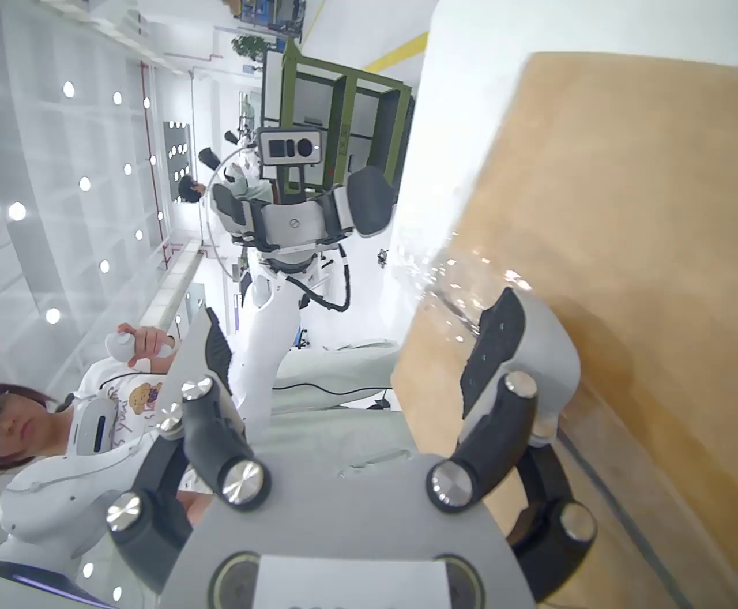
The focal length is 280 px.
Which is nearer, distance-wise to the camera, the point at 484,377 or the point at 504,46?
the point at 484,377

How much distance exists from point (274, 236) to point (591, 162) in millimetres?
227

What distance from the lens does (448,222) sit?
1.302 feet

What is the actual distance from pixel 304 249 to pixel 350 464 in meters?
0.619

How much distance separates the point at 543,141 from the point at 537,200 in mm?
22

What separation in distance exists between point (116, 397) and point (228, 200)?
2.147ft

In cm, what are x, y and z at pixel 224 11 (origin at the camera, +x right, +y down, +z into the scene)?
(-238.0, -507.6, 442.6)

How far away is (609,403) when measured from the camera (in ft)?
0.272

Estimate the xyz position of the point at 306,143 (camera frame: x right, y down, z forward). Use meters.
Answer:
(-0.055, -0.159, 0.281)

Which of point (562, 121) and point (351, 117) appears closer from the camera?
point (562, 121)

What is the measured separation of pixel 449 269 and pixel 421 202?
345 mm

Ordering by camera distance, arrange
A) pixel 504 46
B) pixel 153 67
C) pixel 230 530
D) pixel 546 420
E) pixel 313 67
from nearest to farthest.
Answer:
pixel 230 530 < pixel 546 420 < pixel 504 46 < pixel 313 67 < pixel 153 67

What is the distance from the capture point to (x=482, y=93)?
321 mm

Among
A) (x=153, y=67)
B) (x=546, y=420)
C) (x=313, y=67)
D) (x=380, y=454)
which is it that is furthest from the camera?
(x=153, y=67)

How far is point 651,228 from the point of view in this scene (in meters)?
0.070

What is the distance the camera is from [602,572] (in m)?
0.083

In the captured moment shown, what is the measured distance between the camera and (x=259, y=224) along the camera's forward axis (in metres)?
0.237

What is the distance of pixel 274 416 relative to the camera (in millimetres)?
683

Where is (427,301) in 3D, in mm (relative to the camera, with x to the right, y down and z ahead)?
(43, 4, 174)

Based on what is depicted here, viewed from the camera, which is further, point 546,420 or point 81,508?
point 81,508

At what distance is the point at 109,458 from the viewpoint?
1.194 ft

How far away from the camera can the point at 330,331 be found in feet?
10.557

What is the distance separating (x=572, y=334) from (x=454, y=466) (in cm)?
7.1
